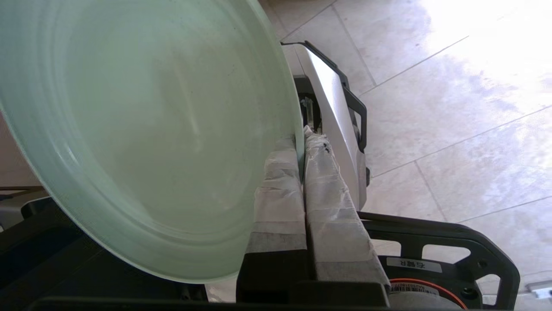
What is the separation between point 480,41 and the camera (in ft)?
2.849

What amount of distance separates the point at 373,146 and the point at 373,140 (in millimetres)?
25

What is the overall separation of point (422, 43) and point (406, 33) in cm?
6.5

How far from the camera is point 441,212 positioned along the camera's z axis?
1150 mm

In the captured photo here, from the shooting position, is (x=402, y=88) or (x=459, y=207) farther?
(x=459, y=207)

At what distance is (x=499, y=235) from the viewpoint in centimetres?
112.3

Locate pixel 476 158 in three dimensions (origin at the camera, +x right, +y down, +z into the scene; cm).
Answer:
(73.6, 0.6, 102.2)

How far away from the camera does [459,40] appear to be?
2.898ft

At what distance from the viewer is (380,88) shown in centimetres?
101.6

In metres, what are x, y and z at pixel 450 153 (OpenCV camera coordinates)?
(0.649, -0.015, 1.042)

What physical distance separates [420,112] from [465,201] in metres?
0.416

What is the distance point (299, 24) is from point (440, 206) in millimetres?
914

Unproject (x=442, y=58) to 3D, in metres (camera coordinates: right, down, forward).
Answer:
(0.550, -0.326, 0.920)

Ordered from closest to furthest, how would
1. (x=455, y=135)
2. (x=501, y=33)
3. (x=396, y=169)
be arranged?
(x=501, y=33), (x=455, y=135), (x=396, y=169)

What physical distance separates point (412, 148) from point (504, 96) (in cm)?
32.7

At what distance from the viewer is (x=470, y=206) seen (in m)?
1.104

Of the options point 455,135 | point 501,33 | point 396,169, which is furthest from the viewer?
point 396,169

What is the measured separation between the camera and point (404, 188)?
115.1 centimetres

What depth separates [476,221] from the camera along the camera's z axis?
3.687ft

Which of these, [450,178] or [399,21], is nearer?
[399,21]

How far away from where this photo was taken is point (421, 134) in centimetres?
104.2

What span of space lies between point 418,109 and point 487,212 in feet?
1.690
